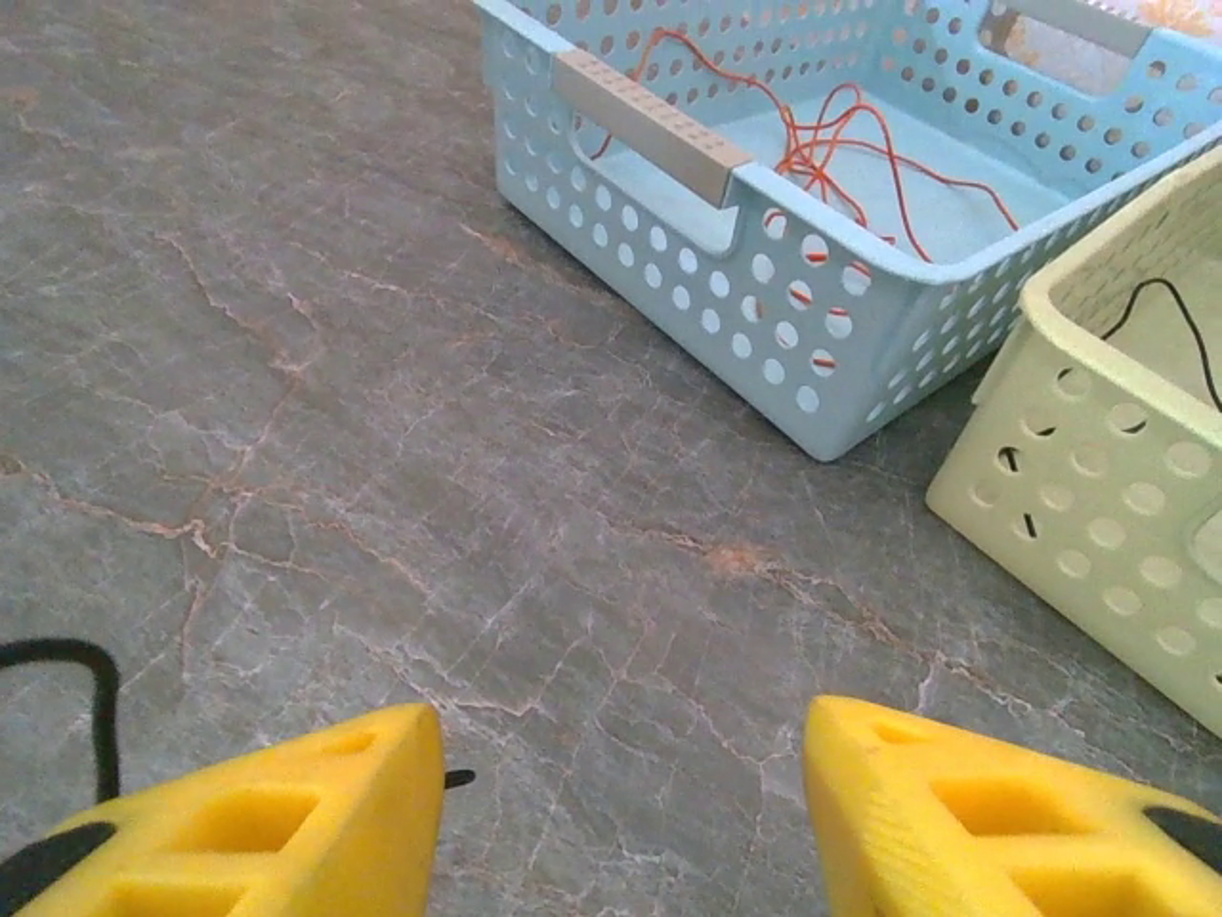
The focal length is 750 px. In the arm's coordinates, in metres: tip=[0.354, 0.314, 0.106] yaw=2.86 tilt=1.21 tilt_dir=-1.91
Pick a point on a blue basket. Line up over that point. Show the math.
Blue basket: at (764, 287)
Going straight down, the gripper lands at: (565, 897)
Error right in the image ~ 0.048 m
Error up in the image ~ 0.151 m
Image right, in the arm's axes = (cos(yaw), sin(yaw)) = (cos(2.86), sin(2.86)) = (-0.961, 0.278)
Image up, in the arm's axes = (-sin(yaw), cos(yaw)) = (-0.278, -0.961)
Move = error right * image right + error up * image up = 0.048 * (-0.961, 0.278) + 0.151 * (-0.278, -0.961) = (-0.088, -0.132) m
New position = tip + move = (0.354, 0.314) + (-0.088, -0.132) = (0.266, 0.182) m
Length of the move = sqrt((-0.088)**2 + (-0.132)**2) = 0.159 m
Lined up already (within 0.02 m)? 0.159 >= 0.02, so no
